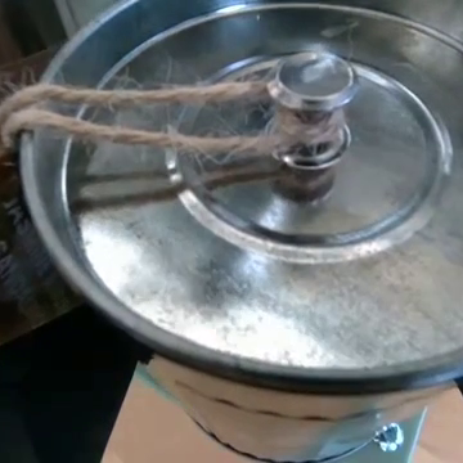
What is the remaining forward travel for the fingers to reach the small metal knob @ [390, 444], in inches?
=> ~3.3in
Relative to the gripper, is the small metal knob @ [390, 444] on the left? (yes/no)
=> No
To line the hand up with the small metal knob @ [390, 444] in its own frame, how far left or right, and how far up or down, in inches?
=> Right 2.6in, down 5.7in
